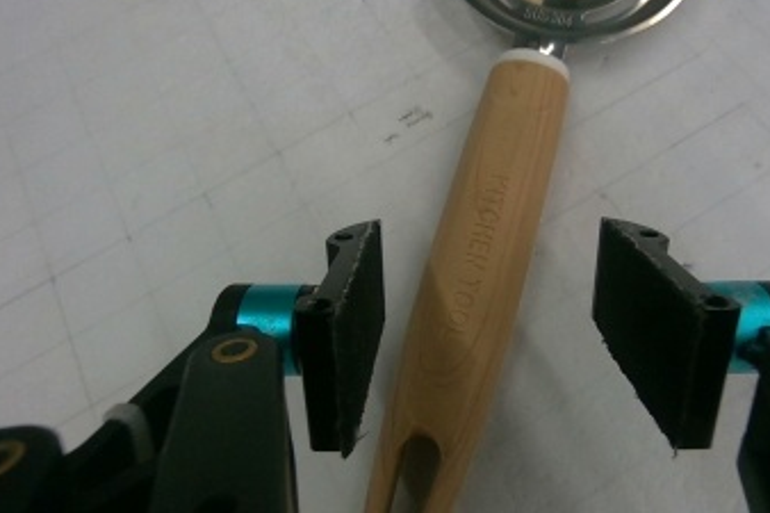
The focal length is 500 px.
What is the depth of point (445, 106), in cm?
14.3
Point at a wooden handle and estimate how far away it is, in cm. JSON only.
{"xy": [470, 286], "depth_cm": 10.9}
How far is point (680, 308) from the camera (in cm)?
7.0
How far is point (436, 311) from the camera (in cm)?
10.9
